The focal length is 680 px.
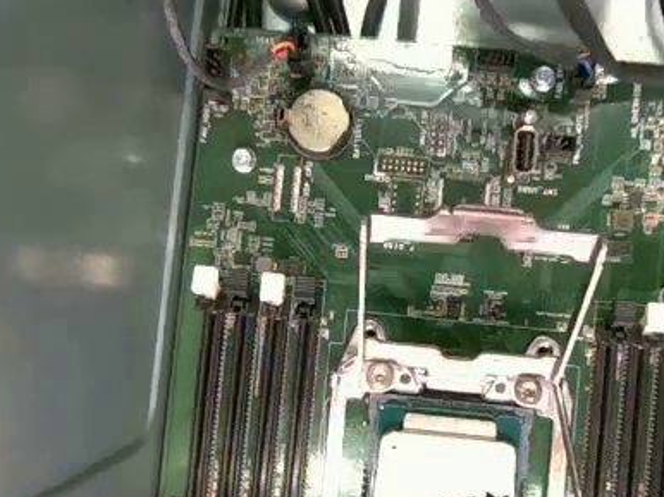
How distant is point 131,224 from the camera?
0.632 feet

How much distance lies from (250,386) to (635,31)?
0.177 m

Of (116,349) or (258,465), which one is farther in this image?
(258,465)

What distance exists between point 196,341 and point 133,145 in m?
0.069

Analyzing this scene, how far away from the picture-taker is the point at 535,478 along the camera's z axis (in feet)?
0.679

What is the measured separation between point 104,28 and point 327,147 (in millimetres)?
76

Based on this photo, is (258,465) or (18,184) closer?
(18,184)

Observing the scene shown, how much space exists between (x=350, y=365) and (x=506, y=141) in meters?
0.087

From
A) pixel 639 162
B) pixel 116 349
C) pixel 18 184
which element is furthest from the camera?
pixel 639 162

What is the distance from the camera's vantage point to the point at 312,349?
0.218m

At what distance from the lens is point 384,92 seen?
22.2 cm

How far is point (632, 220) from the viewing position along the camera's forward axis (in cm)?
20.8

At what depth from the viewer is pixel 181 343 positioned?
224 millimetres

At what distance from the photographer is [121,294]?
7.50 inches

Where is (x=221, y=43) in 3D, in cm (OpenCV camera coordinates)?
(-3.6, -6.7, 22.9)

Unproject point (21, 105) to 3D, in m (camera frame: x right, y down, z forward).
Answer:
(-0.059, -0.027, 0.136)

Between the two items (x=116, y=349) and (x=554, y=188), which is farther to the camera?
(x=554, y=188)

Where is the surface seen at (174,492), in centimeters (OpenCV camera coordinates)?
(-5.0, 7.8, 22.2)

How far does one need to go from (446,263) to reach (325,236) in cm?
4.0

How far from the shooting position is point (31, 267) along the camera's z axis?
0.145 meters

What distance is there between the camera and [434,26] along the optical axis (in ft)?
0.774

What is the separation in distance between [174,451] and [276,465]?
33 mm

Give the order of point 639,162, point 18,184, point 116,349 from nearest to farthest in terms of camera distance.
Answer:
1. point 18,184
2. point 116,349
3. point 639,162
